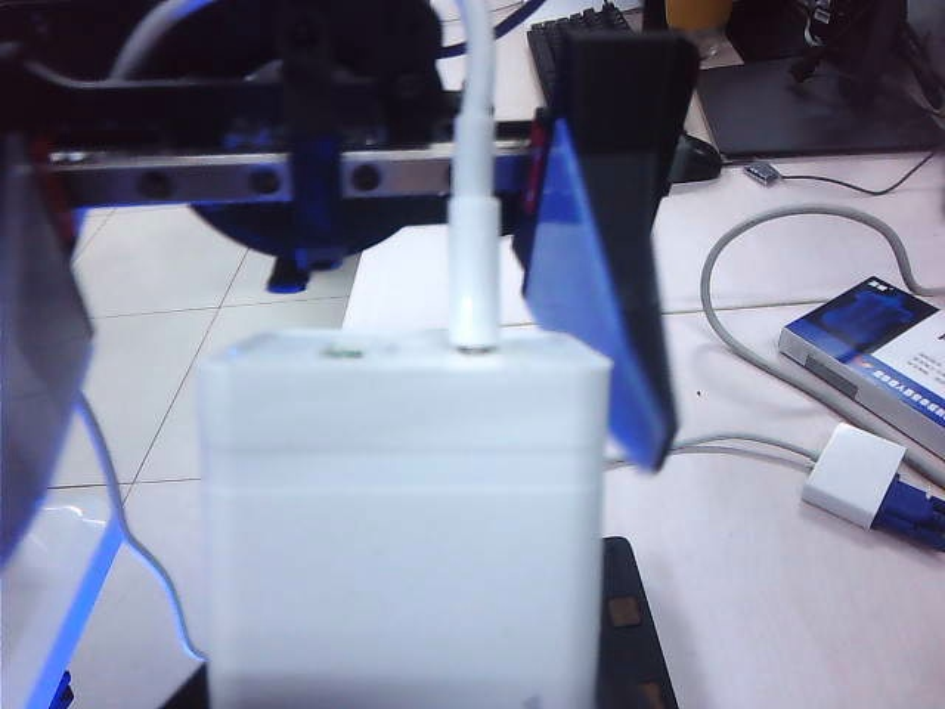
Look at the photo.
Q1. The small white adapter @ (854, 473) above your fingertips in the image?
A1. Yes.

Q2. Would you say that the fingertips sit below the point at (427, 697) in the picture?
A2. No.

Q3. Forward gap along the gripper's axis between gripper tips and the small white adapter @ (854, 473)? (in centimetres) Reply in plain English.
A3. Close to 24.6 cm.

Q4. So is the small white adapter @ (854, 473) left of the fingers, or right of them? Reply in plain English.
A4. Easy: right.

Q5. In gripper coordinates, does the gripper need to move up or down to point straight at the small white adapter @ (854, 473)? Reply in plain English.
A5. You'd move down.

